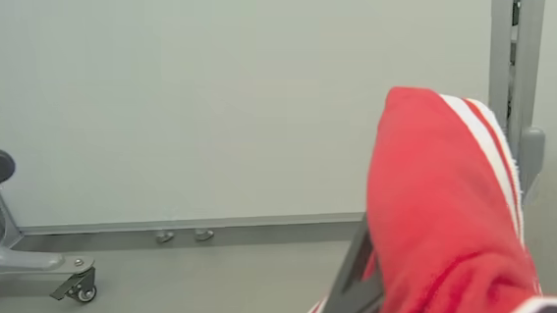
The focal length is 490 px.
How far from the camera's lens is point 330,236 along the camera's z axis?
0.97m

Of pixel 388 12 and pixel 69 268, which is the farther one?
pixel 69 268

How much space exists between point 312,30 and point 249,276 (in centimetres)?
45.7

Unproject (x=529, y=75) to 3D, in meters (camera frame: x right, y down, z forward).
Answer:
(0.397, -0.132, 0.716)

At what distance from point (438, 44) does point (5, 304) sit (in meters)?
0.91

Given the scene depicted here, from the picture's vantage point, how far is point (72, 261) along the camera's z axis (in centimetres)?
93.9

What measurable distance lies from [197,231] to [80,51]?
0.40 m

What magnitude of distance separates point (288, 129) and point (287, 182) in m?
0.11

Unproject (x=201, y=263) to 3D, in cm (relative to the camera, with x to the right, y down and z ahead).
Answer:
(-14.5, 21.0, 98.3)

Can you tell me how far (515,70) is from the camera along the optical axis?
72.0 centimetres

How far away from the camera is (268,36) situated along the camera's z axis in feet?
2.61

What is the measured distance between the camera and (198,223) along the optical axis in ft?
3.24

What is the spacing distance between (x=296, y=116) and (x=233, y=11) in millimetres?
192

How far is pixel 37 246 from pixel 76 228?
0.11 meters

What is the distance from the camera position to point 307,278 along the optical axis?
2.867ft

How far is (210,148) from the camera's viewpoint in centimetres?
90.8

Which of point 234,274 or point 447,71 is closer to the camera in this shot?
point 447,71

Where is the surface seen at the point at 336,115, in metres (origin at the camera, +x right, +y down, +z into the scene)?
(0.099, -0.070, 0.826)

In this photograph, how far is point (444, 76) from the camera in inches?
29.61

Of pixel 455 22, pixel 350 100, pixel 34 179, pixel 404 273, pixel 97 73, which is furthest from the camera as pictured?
pixel 34 179

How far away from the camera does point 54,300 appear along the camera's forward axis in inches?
38.20

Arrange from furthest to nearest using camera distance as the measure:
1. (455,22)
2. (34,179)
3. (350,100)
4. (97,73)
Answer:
(34,179) > (97,73) > (350,100) > (455,22)
